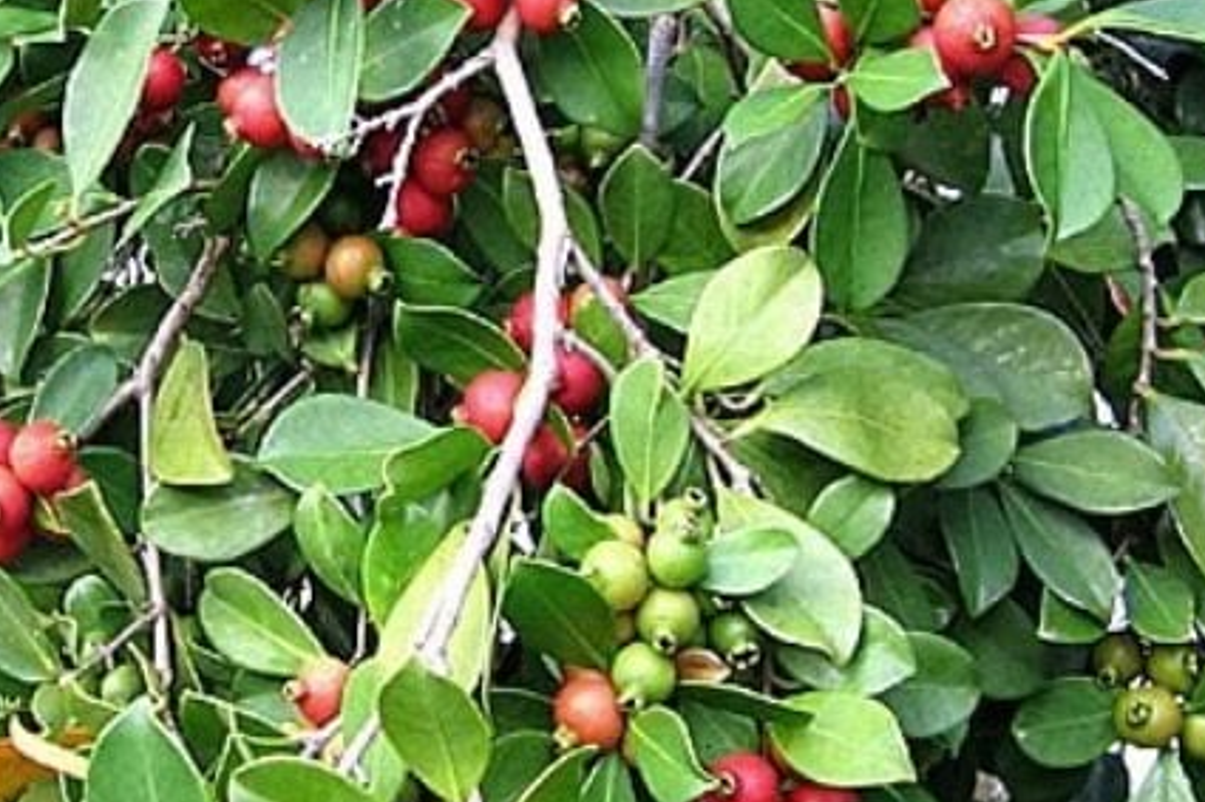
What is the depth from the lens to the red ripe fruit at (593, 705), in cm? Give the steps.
Edge pixels: (589, 669), (589, 750)
Actual size across the line of sight ≈ 3.1 cm
Apparent size = 750 - 669 = 81 px
Focal length ≈ 2470 px
Distance = focal length × actual size / apparent size = 2470 × 3.1 / 81 = 94.5 cm
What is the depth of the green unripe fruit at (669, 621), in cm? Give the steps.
Edge pixels: (635, 620), (702, 620)
Actual size across the line of sight ≈ 2.6 cm
Apparent size = 702 - 635 = 67 px
Distance = focal length × actual size / apparent size = 2470 × 2.6 / 67 = 95.9 cm
